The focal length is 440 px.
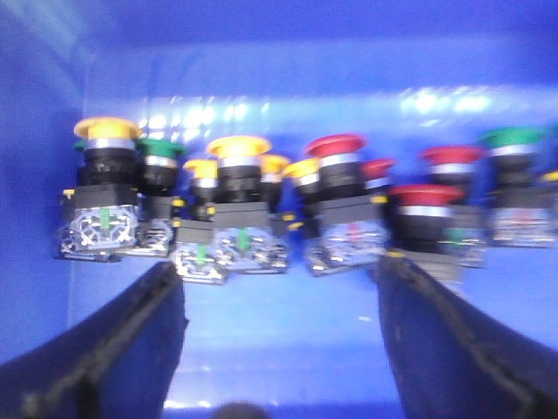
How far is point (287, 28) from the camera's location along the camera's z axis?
30.7cm

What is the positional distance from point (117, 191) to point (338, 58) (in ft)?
0.611

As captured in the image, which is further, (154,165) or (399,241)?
(154,165)

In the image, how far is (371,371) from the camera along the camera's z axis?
0.292 m

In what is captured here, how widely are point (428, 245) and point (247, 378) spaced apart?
0.475ft

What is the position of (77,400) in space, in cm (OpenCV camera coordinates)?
(-2.9, 2.8, 6.5)

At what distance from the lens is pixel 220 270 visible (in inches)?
10.95

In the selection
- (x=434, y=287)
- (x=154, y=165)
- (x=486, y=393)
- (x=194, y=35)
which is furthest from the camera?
(x=194, y=35)

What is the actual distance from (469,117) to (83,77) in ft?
0.921

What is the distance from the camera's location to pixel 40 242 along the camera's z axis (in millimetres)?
268

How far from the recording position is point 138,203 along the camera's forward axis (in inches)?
10.24

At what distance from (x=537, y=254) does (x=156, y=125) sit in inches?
10.99

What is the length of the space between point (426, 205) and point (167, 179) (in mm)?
161

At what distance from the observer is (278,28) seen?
1.008 ft

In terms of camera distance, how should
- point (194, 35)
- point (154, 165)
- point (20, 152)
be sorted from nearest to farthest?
point (20, 152) → point (154, 165) → point (194, 35)

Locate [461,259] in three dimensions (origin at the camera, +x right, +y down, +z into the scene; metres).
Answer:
(0.112, 0.031, 0.273)

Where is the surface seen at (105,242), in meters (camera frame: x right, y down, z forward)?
(-0.097, 0.018, 0.248)

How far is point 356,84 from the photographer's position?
0.321 m

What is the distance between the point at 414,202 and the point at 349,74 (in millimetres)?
121

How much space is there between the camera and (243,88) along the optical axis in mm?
323

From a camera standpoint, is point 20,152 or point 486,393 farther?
point 20,152

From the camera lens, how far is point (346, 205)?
0.253 meters

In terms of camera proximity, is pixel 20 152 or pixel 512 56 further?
pixel 512 56
